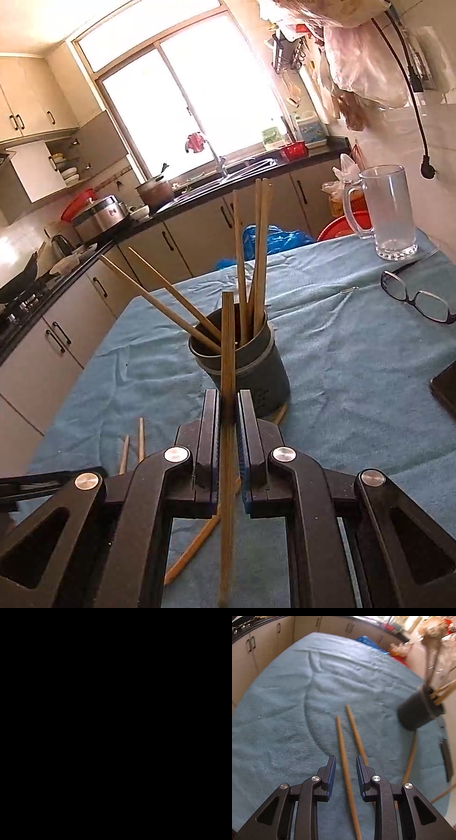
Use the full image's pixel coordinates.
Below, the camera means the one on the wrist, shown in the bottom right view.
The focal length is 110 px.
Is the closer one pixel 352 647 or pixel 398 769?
pixel 398 769

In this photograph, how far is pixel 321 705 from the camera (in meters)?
0.179

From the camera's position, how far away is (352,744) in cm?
16.7

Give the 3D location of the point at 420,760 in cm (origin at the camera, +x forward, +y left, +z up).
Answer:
(19.7, -18.4, -7.7)

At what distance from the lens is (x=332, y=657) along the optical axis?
25.3 centimetres

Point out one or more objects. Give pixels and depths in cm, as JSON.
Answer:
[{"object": "dark holder cup", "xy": [418, 714], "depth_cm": 17.5}]

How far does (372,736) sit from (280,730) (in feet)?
0.506

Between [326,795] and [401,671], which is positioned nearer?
[326,795]

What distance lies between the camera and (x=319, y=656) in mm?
240

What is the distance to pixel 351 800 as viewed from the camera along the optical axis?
0.421ft

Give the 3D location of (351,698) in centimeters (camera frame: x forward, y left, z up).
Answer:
(20.5, -1.5, 5.8)

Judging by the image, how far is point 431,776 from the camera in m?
0.189

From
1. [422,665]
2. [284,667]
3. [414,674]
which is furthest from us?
[422,665]

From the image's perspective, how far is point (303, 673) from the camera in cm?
20.0

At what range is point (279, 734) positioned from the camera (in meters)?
0.139

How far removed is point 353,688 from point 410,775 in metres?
0.224

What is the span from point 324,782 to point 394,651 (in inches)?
50.02

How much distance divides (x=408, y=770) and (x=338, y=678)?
24.8cm
